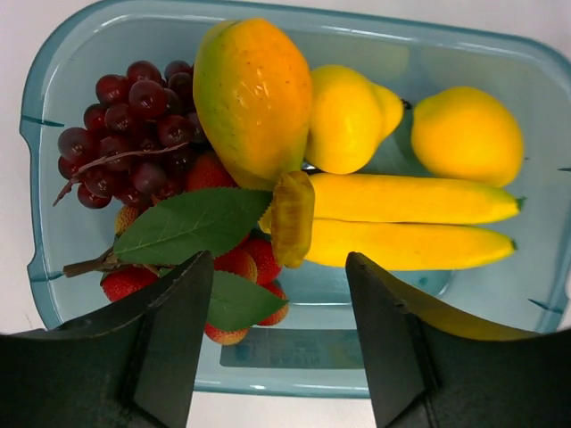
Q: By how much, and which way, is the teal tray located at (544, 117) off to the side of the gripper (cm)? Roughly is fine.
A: right 18 centimeters
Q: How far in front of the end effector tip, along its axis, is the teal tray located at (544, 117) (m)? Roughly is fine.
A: approx. 0.13 meters
